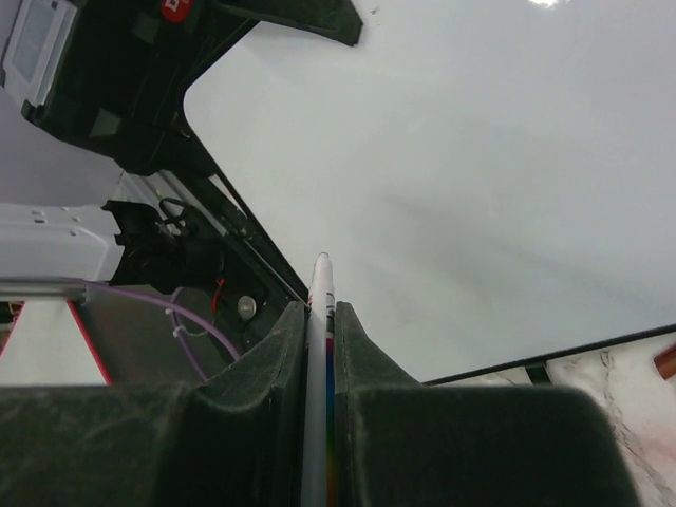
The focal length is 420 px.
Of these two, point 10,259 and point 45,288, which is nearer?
point 10,259

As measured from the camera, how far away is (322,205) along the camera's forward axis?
324mm

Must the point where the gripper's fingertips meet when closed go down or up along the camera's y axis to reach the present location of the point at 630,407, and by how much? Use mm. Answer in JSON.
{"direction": "down", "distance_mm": 87}

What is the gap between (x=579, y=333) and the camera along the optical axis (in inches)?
11.95

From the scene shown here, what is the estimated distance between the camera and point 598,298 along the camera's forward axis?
11.24 inches

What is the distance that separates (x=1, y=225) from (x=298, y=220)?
9.31 inches

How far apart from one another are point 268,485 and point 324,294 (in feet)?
0.29

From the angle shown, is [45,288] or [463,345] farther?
[45,288]

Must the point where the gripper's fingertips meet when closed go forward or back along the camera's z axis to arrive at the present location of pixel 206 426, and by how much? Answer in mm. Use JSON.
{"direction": "back", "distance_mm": 116}

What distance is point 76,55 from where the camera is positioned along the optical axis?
1.235 feet

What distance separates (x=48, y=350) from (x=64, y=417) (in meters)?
0.88

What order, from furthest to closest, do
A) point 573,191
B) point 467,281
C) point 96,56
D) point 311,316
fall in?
point 96,56, point 467,281, point 573,191, point 311,316

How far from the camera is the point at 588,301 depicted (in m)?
0.29

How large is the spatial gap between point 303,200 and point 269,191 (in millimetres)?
29

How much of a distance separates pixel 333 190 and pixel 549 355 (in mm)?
210

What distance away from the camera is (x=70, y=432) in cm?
3.1

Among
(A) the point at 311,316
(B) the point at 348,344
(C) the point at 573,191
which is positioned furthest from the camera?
(C) the point at 573,191

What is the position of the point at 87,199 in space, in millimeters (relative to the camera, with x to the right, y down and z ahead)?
(-417, -93, 675)

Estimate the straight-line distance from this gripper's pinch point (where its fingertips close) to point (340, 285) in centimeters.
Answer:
19.1

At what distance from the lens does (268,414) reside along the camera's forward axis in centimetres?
4.2

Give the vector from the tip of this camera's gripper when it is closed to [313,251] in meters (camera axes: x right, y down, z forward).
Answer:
(-0.016, -0.023, 0.187)

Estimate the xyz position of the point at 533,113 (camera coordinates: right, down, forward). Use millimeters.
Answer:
(121, -89, 257)

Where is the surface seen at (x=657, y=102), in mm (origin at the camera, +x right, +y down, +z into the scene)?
(177, -85, 229)

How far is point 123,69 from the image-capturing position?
0.40 metres

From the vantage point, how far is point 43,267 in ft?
1.18

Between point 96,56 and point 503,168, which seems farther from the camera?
point 96,56
